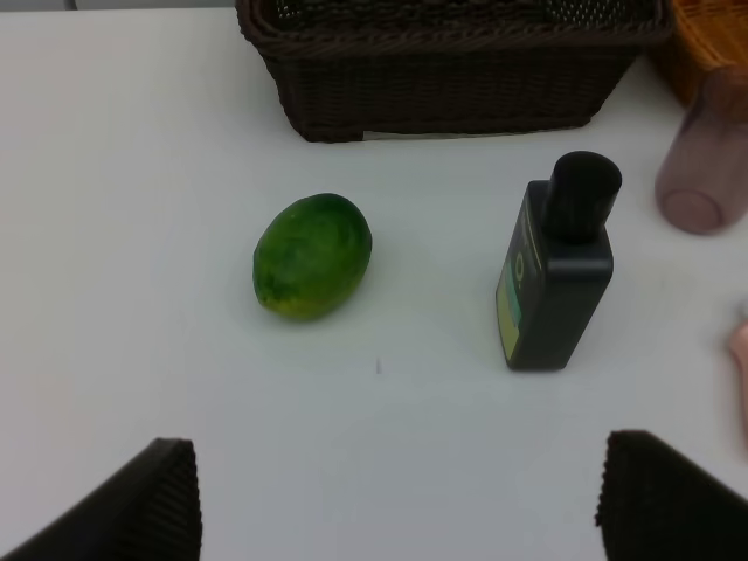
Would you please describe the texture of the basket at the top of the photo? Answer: The basket has a woven, wicker-like texture.
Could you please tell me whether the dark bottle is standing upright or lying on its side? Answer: The dark bottle is standing upright.
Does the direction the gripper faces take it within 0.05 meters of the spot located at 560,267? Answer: No
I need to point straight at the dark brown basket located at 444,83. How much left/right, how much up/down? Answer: Right by 0.043 meters / up by 0.012 meters
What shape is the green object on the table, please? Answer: A rounded oval.
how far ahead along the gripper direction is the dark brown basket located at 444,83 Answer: 0.397 meters
